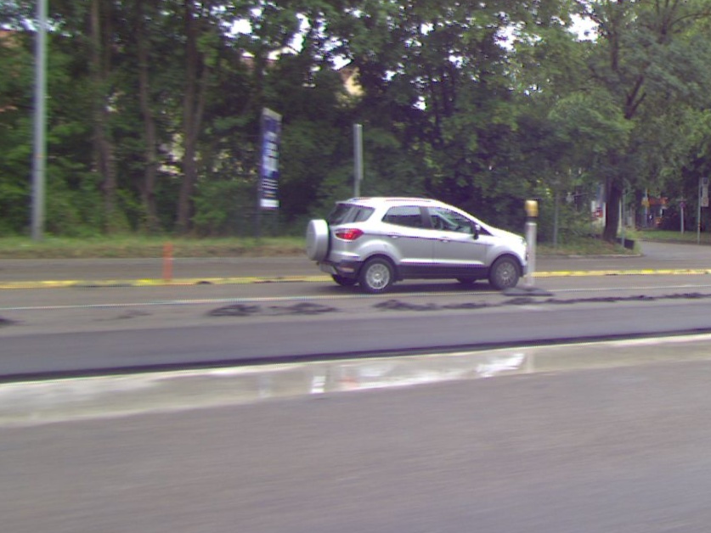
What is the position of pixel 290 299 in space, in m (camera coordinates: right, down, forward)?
(-0.93, 0.46, 13.05)

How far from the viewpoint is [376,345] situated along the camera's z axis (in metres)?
9.23

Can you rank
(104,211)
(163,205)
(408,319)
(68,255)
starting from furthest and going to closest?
1. (163,205)
2. (104,211)
3. (68,255)
4. (408,319)

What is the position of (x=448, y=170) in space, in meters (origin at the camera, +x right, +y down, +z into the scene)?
(3.05, -3.03, 27.21)

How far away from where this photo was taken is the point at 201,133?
99.1 feet

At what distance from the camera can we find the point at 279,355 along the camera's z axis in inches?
346

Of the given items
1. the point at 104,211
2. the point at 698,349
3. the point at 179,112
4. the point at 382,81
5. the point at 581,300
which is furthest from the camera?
the point at 179,112

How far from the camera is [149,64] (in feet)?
86.8

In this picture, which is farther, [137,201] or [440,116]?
[440,116]

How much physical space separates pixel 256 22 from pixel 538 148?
10508 mm

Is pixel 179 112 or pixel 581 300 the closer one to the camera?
pixel 581 300

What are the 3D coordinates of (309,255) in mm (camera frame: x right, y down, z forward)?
(-702, -178, 14128)

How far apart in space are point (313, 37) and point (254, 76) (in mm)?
4979

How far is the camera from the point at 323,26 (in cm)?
2613

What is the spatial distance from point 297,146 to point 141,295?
48.2 feet

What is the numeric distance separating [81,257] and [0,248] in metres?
1.74

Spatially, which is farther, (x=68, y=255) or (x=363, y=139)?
(x=363, y=139)

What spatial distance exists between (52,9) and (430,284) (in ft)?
60.6

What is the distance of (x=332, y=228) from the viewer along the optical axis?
14.3 metres

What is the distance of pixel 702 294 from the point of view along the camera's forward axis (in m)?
13.6

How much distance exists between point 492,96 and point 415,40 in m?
6.57

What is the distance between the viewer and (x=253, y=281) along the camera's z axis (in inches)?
603

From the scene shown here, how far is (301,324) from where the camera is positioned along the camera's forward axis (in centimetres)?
1017
